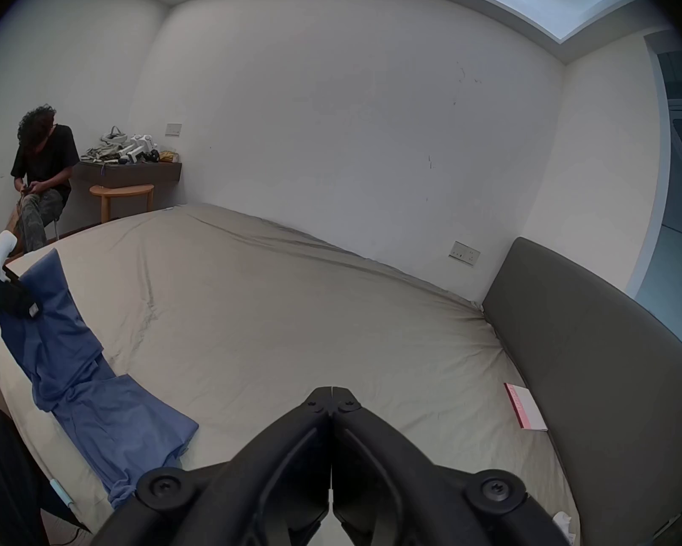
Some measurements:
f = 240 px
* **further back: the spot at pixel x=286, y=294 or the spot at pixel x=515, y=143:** the spot at pixel x=515, y=143
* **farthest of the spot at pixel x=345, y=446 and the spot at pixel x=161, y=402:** the spot at pixel x=161, y=402
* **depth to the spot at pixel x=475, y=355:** 81.0 cm
